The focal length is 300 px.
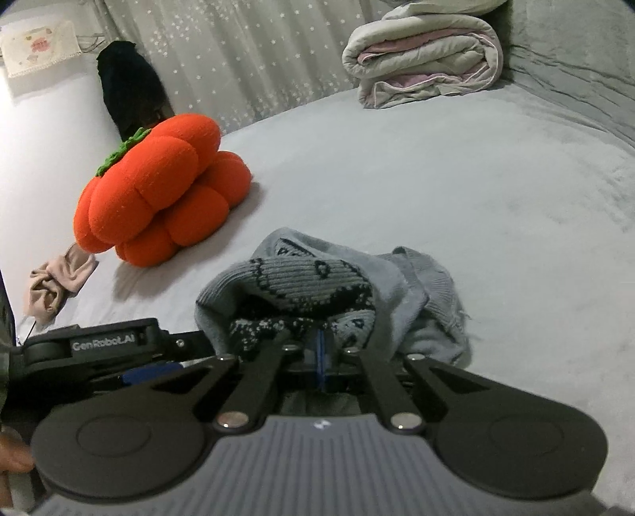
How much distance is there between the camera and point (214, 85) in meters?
1.959

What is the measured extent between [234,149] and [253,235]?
697 millimetres

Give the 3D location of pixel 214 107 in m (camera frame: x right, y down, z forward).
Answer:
(-0.866, -1.269, 2.069)

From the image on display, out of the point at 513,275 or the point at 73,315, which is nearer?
the point at 513,275

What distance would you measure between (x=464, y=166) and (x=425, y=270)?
0.840 feet

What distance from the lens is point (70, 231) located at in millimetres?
1483

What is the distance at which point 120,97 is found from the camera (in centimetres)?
175.3

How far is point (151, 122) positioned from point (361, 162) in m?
2.360

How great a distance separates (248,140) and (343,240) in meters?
0.850

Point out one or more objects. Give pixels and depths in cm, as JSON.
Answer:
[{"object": "folded quilt", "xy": [424, 56], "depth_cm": 65.8}, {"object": "orange pumpkin cushion", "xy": [158, 186], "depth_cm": 41.0}]

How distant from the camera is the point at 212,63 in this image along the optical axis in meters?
1.838

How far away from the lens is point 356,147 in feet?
1.974

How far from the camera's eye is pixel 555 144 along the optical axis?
347mm

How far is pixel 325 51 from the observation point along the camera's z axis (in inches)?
70.44

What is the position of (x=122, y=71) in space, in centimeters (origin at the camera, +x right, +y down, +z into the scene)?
(-163.7, -158.3, 163.7)

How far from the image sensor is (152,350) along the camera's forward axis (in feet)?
0.439

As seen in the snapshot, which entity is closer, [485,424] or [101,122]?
[485,424]
